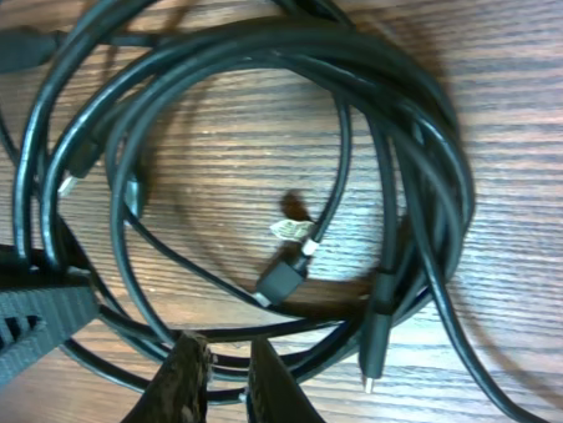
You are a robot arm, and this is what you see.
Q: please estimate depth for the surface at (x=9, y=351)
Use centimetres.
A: About 10.1 cm.
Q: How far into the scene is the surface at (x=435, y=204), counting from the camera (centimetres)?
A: About 12.4 cm.
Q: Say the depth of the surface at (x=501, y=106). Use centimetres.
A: About 11.7 cm.
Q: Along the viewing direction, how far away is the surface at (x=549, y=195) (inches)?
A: About 4.9 in.
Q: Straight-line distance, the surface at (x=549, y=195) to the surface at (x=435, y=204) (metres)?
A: About 0.032 m.
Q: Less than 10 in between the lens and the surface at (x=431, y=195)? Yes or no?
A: Yes.
